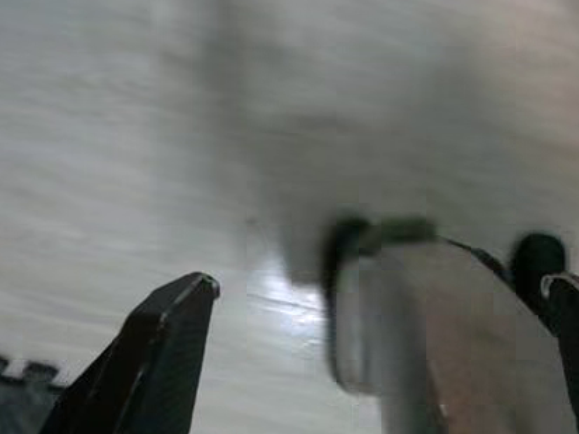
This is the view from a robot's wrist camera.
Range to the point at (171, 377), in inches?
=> Approximately 3.4 in.
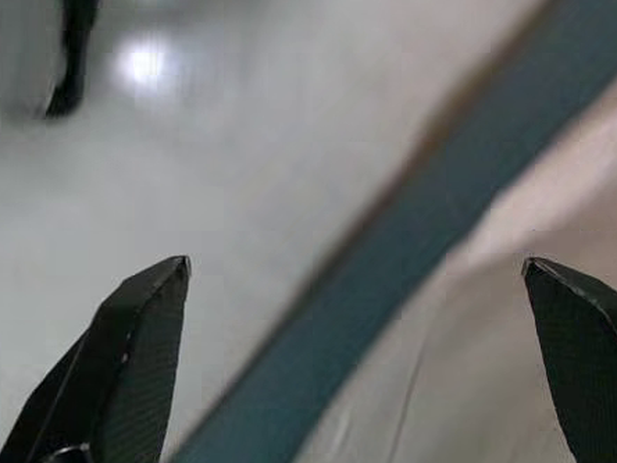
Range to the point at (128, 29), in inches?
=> Approximately 23.0 in.
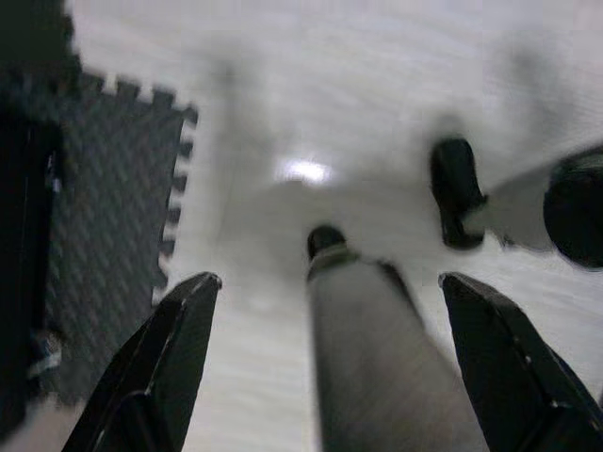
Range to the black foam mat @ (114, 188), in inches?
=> Approximately 23.7 in.
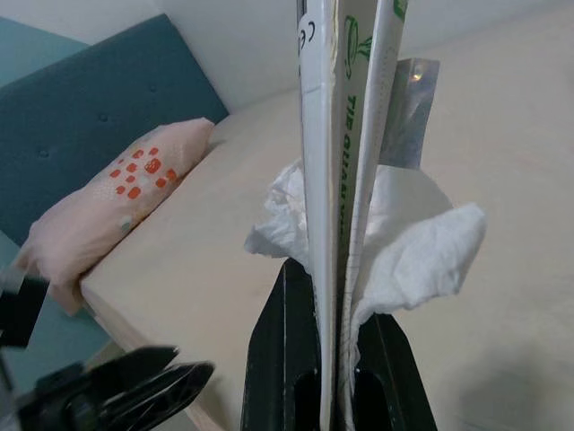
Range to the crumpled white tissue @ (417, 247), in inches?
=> Approximately 3.1 in.
